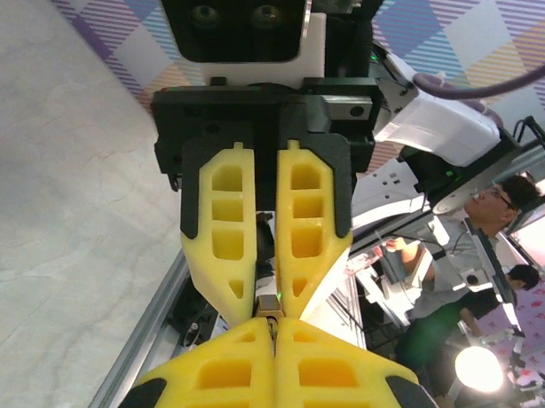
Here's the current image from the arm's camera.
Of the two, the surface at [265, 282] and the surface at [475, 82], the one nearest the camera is the surface at [265, 282].
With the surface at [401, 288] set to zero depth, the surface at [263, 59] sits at -47 in.
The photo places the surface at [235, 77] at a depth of 6 in.
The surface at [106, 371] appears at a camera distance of 13 in.
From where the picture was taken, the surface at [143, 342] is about 15 in away.
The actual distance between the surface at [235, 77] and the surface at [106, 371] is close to 13 in.
